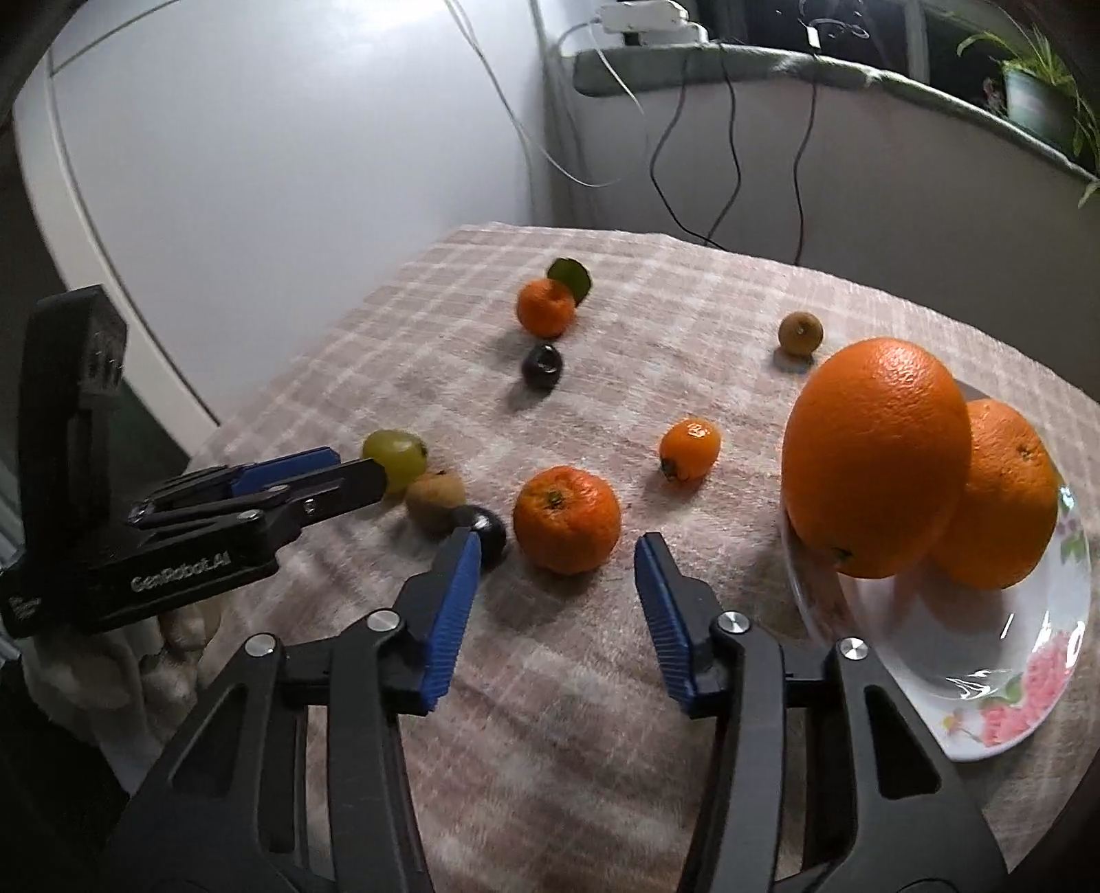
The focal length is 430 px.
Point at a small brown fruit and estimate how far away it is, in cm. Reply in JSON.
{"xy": [433, 494], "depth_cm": 17.2}
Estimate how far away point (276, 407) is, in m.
0.278
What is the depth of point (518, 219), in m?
0.565
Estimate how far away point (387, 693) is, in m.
0.060
